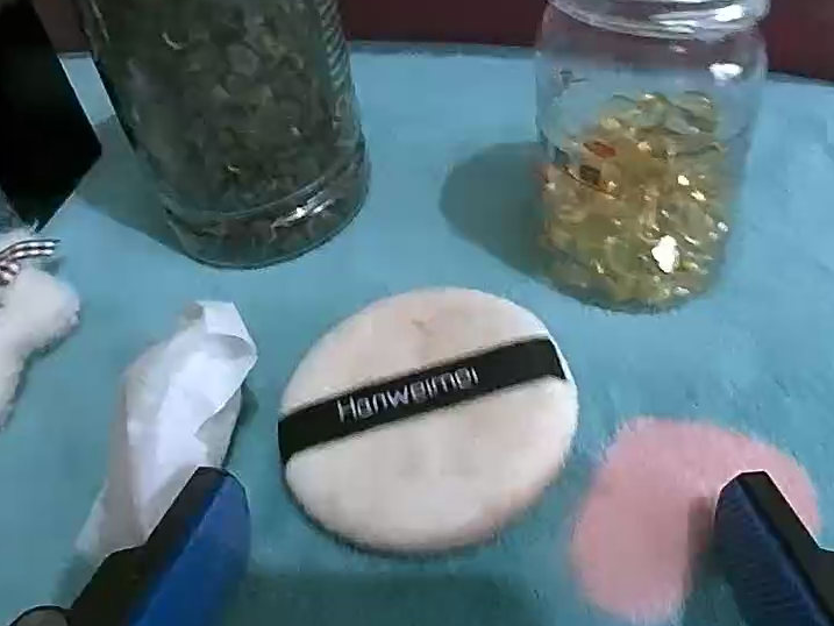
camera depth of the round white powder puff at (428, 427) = 12.1 centimetres
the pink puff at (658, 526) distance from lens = 11.7 centimetres
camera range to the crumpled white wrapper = 11.1 centimetres
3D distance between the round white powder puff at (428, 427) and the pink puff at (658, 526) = 4.4 centimetres
